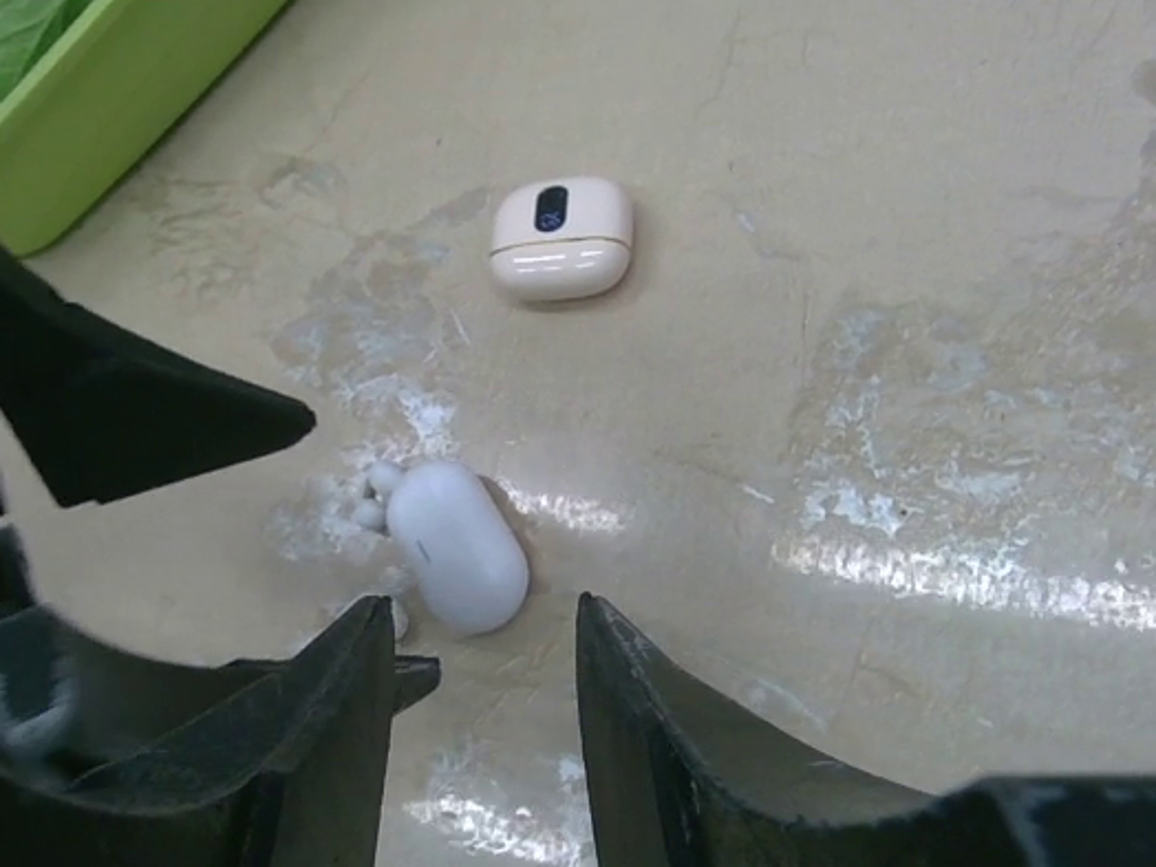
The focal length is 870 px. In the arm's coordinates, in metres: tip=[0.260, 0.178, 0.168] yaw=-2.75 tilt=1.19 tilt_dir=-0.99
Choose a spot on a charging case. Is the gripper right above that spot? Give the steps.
Charging case: at (563, 232)
Spot straight below the gripper: (683, 678)
Error right in the image ≈ -0.026 m
Error up in the image ≈ 0.156 m
Image right, in the arm's axes = (cos(yaw), sin(yaw)) = (cos(-2.75), sin(-2.75)) = (-0.924, -0.382)
Image up, in the arm's axes = (-sin(yaw), cos(yaw)) = (0.382, -0.924)
Move = error right × image right + error up × image up = -0.026 × (-0.924, -0.382) + 0.156 × (0.382, -0.924) = (0.084, -0.134) m
New position = tip + move = (0.260, 0.178) + (0.084, -0.134) = (0.344, 0.044) m
Distance to move = √(0.084² + (-0.134)²) = 0.158 m
Lined up (within 0.02 m)? 0.158 ≥ 0.02, so no
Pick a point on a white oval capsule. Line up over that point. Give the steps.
White oval capsule: at (451, 530)
Spot straight below the gripper: (683, 678)
Error right in the image ≈ -0.072 m
Error up in the image ≈ 0.053 m
Image right, in the arm's axes = (cos(yaw), sin(yaw)) = (cos(-2.75), sin(-2.75)) = (-0.924, -0.382)
Image up, in the arm's axes = (-sin(yaw), cos(yaw)) = (0.382, -0.924)
Move = error right × image right + error up × image up = -0.072 × (-0.924, -0.382) + 0.053 × (0.382, -0.924) = (0.087, -0.021) m
New position = tip + move = (0.260, 0.178) + (0.087, -0.021) = (0.347, 0.157) m
Distance to move = √(0.087² + (-0.021)²) = 0.089 m
Lined up before the move (within 0.02 m)? 0.089 ≥ 0.02, so no
